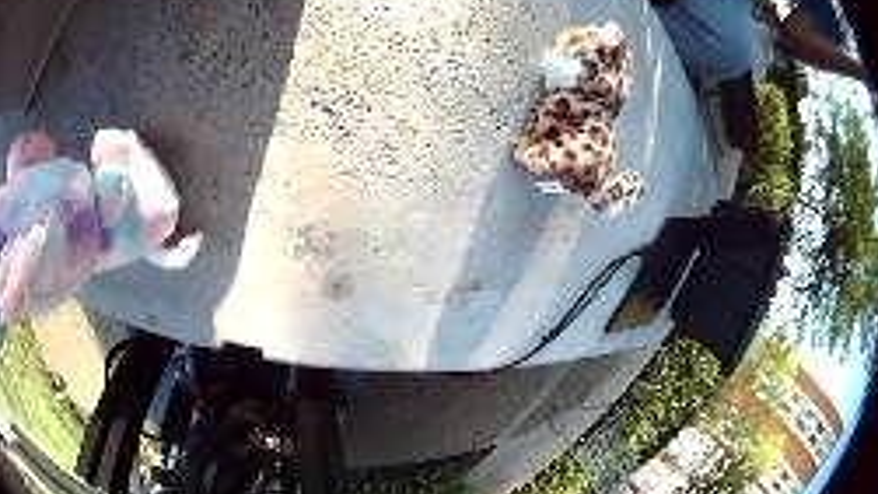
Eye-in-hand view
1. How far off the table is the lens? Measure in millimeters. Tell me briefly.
The camera is at 179 mm.
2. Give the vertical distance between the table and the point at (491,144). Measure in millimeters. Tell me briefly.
Its height is 0 mm.
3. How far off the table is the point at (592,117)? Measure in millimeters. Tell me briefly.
Its height is 56 mm.
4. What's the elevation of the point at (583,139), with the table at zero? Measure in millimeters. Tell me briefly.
Its height is 60 mm.
